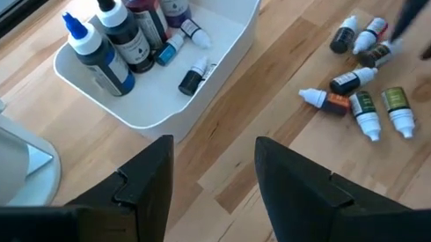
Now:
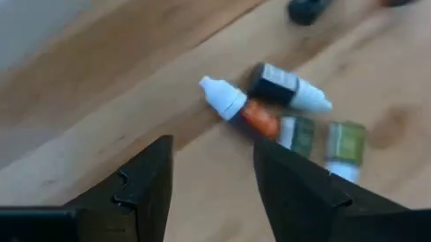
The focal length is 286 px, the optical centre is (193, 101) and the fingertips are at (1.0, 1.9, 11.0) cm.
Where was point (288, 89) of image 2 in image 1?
[353, 79]
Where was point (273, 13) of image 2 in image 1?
[324, 52]
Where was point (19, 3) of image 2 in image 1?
[207, 85]
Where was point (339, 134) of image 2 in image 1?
[387, 95]
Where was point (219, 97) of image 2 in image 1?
[311, 97]
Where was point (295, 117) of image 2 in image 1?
[356, 92]
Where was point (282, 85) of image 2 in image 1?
[349, 80]
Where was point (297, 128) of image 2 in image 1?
[360, 98]
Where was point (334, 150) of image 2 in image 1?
[389, 104]
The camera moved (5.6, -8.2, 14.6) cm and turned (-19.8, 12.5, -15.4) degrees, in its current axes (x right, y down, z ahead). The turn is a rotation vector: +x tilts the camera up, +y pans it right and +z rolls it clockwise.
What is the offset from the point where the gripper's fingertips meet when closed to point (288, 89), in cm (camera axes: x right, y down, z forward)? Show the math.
Same point in image 1: (353, 79)
Lens distortion: small
Without the rotation = (353, 79) rotated by (19.8, -12.5, 15.4) degrees = (299, 16)
Parallax in y = 16 − 89 = -73 px
Pixels from centre = 16 − 101 = -85 px
Depth = (focal length × move down − pixels from centre × move ahead) ÷ parallax = (286 × (-8.2) − (-85) × 14.6) ÷ (-73) = (-2345.2 − (-1241)) ÷ (-73) = -1104.2 ÷ (-73) = 15.1 cm
Right of the camera = (x − centre x) × depth ÷ focal length = (288 − 193) × 15.1 ÷ 286 = 5.0 cm
Down from the camera = (y − centre y) × depth ÷ focal length = (89 − 101) × 15.1 ÷ 286 = -0.6 cm
Offset = (right, down, depth) − fingertips = (5.0, -0.6, 15.1) − (1.0, 1.9, 11.0) = (4.0, -2.5, 4.1) cm
Would the fingertips close on that exact spot? no
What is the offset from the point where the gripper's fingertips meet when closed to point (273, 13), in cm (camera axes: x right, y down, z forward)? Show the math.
Same point in image 1: (324, 52)
Lens distortion: small
Without the rotation = (324, 52) rotated by (19.8, -12.5, 15.4) degrees = (285, -20)
Parallax in y = -20 − 13 = -33 px
Pixels from centre = -20 − 101 = -121 px
Depth = (focal length × move down − pixels from centre × move ahead) ÷ parallax = (286 × (-8.2) − (-121) × 14.6) ÷ (-33) = (-2345.2 − (-1766.6)) ÷ (-33) = -578.6 ÷ (-33) = 17.5 cm
Right of the camera = (x − centre x) × depth ÷ focal length = (273 − 193) × 17.5 ÷ 286 = 4.9 cm
Down from the camera = (y − centre y) × depth ÷ focal length = (13 − 101) × 17.5 ÷ 286 = -5.4 cm
Offset = (right, down, depth) − fingertips = (4.9, -5.4, 17.5) − (1.0, 1.9, 11.0) = (3.9, -7.3, 6.5) cm
Would the fingertips close on that exact spot? no
